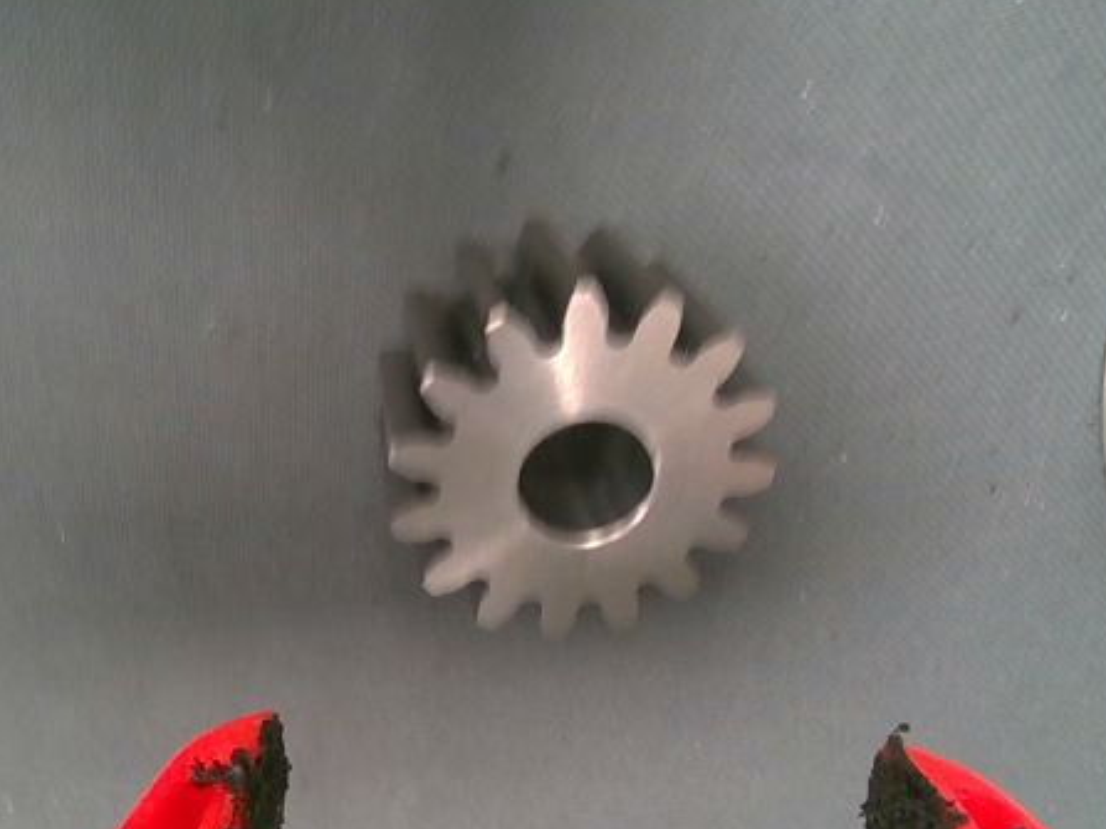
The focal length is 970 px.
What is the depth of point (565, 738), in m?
0.164
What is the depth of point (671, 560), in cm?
11.5
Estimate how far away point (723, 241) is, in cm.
12.0
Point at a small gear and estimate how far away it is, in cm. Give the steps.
Location: (609, 486)
Opposite edges: (387, 430), (758, 430)
Apparent size = 758 - 387 = 371 px
Physical size: about 4.1 cm
Depth = focal length * physical size / apparent size = 970 * 4.1 / 371 = 10.7 cm
